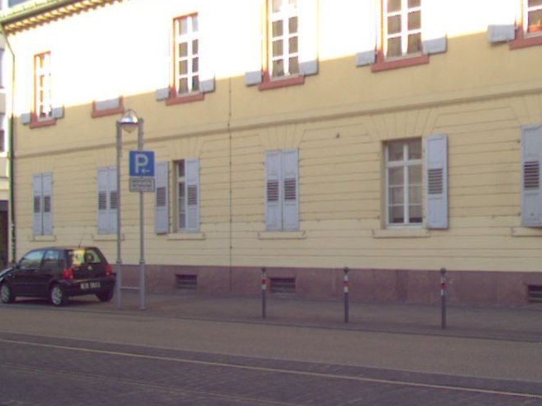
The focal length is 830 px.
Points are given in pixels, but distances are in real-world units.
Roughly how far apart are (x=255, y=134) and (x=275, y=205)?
196 cm

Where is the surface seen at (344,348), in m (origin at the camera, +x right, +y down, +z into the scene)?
(1.08, 2.06, 11.90)

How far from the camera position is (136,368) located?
31.4 feet

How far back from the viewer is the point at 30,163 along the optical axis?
2842cm

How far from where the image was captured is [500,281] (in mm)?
16997

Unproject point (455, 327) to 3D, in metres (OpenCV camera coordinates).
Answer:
(3.23, 2.11, 14.25)

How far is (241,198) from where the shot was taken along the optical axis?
864 inches

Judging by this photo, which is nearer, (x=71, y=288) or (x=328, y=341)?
(x=328, y=341)

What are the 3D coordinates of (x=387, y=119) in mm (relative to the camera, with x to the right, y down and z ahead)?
(2699, -1865, 18974)

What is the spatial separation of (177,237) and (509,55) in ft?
34.9

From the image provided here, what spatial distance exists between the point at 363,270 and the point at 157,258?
7244 mm

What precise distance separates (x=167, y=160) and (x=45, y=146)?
608 centimetres

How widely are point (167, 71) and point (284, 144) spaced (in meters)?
4.96

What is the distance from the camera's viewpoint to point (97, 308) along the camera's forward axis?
799 inches

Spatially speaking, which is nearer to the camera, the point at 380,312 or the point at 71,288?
the point at 380,312

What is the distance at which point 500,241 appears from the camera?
17.1m

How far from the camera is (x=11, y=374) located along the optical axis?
9164mm

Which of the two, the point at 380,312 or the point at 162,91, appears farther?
the point at 162,91

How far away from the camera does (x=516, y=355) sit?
423 inches

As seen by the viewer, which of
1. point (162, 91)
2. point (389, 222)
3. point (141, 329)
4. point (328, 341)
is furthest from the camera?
point (162, 91)

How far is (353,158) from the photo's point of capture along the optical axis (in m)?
19.6

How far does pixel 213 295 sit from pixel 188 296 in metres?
0.85

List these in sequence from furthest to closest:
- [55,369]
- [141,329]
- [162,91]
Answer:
[162,91], [141,329], [55,369]
